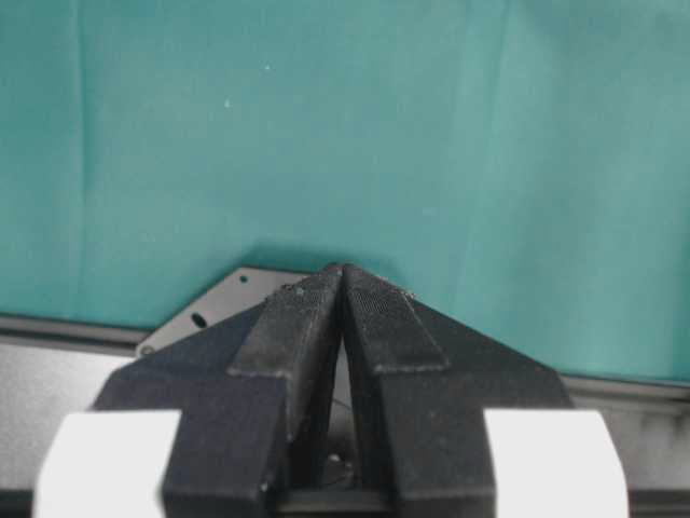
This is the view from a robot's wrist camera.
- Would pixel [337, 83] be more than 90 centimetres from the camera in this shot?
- no
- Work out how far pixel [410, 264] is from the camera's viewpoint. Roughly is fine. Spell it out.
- forty-four centimetres
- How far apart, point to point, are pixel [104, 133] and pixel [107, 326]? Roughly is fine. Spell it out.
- thirteen centimetres
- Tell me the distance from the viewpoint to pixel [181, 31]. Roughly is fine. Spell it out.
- forty centimetres
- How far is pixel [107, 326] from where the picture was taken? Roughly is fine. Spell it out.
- forty-five centimetres
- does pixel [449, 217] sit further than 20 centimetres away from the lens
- yes
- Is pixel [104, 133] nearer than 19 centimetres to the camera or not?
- no
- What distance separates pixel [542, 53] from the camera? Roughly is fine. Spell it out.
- forty-one centimetres
